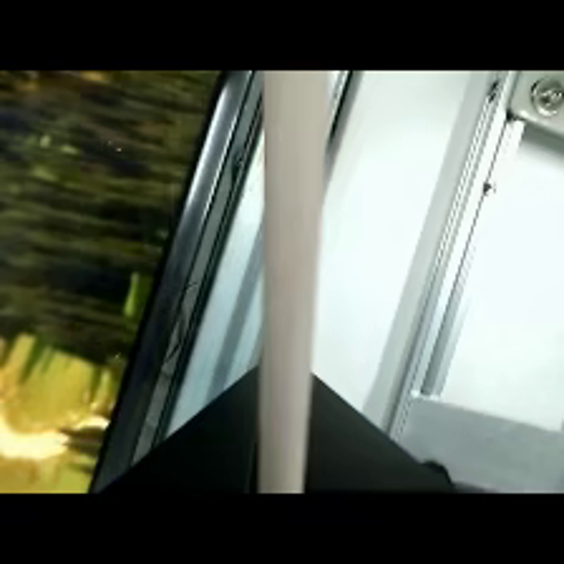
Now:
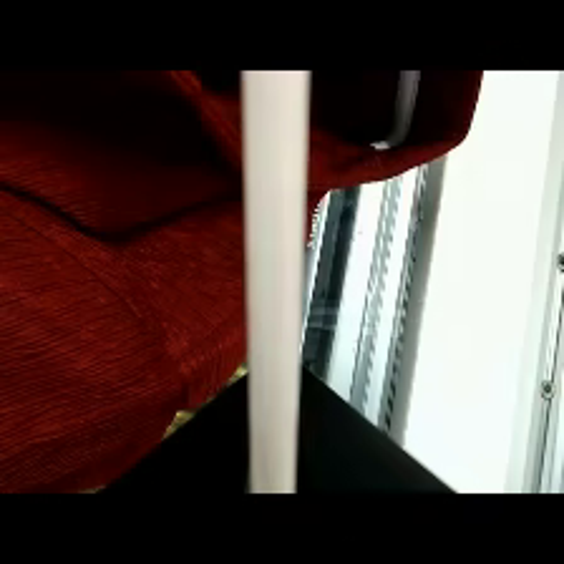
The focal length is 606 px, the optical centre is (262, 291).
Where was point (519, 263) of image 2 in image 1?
out of view
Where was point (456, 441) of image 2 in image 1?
[396, 126]
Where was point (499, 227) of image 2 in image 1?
out of view
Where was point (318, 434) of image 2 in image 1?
on the gripper
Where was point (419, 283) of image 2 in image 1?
out of view
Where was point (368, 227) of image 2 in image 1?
out of view
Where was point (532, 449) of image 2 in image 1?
[467, 147]
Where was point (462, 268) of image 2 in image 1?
out of view
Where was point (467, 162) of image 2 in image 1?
out of view
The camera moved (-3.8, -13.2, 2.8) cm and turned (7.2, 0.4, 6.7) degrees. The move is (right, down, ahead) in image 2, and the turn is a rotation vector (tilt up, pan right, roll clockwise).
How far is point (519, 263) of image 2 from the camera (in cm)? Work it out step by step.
Match in image 1: out of view, so can't triangulate
Depth ≈ 32.2 cm
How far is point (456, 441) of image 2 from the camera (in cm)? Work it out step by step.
Match in image 1: (396, 126)
Lens distortion: small
Without the rotation = (396, 126) rotated by (-7.2, -0.4, -6.7) degrees = (373, 192)
Parallax in y = 192 - 441 = -249 px
Pixels from centre = 192 - 291 = -99 px
Depth = (focal length × move down - pixels from centre × move ahead) / parallax = (606 × (-13.2) - (-99) × 2.8) / (-249) = (-7999.2 - (-277.2)) / (-249) = -7722 / (-249) = 31.0 cm
